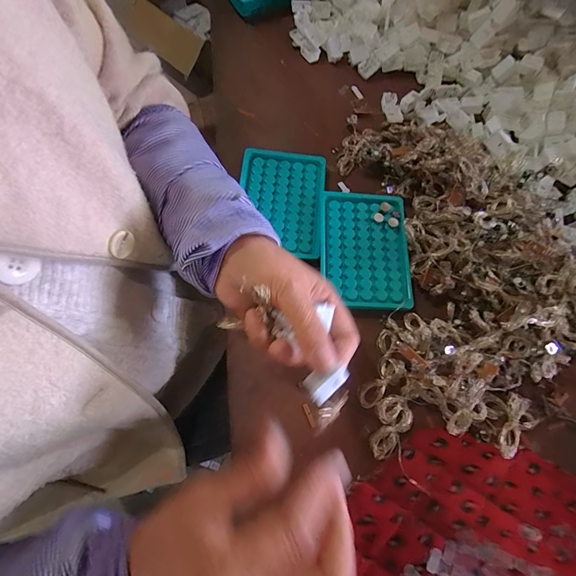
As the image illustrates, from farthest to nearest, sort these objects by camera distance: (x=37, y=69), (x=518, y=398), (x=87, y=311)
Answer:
(x=518, y=398)
(x=87, y=311)
(x=37, y=69)

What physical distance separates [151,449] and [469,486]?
343 millimetres

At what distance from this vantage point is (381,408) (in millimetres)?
301

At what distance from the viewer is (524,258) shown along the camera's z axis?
0.320 metres

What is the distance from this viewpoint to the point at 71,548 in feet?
0.681

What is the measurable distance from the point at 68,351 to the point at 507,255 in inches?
15.19

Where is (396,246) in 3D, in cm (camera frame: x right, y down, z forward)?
(11.9, -4.6, 35.8)

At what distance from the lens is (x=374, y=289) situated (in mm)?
340

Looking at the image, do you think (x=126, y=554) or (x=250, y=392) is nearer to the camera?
(x=126, y=554)

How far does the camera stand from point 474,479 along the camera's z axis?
0.289 m

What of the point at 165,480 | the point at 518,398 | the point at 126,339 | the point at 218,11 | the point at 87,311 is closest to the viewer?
the point at 87,311

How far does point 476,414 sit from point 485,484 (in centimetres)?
6.5

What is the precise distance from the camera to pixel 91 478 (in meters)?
0.347

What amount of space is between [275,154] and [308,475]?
0.338m

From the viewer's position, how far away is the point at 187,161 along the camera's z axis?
28.6 cm

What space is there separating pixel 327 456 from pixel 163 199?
0.773 ft

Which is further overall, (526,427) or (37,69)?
(526,427)

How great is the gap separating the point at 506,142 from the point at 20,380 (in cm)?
52.2

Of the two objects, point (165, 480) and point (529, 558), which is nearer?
point (529, 558)

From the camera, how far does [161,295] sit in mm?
331

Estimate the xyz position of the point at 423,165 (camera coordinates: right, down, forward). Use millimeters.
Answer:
(154, -138, 370)

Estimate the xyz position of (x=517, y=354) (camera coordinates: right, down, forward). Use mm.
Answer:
(213, 62, 304)

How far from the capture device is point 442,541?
0.276m
